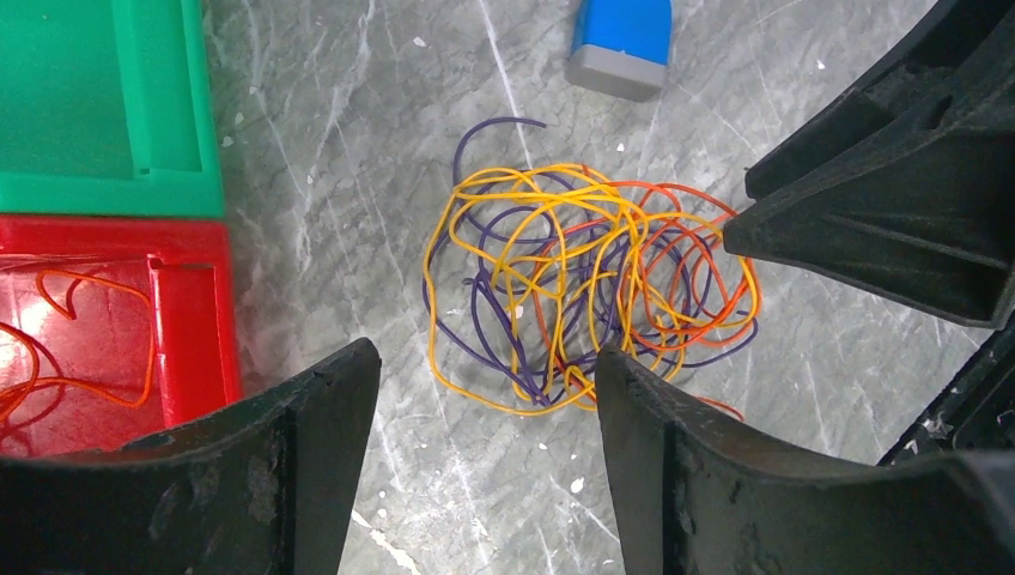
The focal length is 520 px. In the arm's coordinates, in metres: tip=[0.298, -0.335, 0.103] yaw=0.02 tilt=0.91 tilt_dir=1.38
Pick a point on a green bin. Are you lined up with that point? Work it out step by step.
Green bin: at (107, 126)
Spot straight below the gripper: (439, 327)
Offset right in the image ≈ -0.133 m
Offset up in the image ≈ 0.080 m
Image right, in the arm's axes = (cos(yaw), sin(yaw)) = (cos(0.02), sin(0.02)) = (1.000, 0.020)
Image up, in the arm's axes = (-sin(yaw), cos(yaw)) = (-0.020, 1.000)
Move = offset right * image right + offset up * image up = -0.133 * (1.000, 0.020) + 0.080 * (-0.020, 1.000) = (-0.135, 0.077) m
New position = tip + move = (0.298, -0.335) + (-0.135, 0.077) = (0.163, -0.258) m
Length of the move = sqrt((-0.135)^2 + 0.077^2) = 0.155 m
Lined up (within 0.02 m)? 0.155 >= 0.02, so no
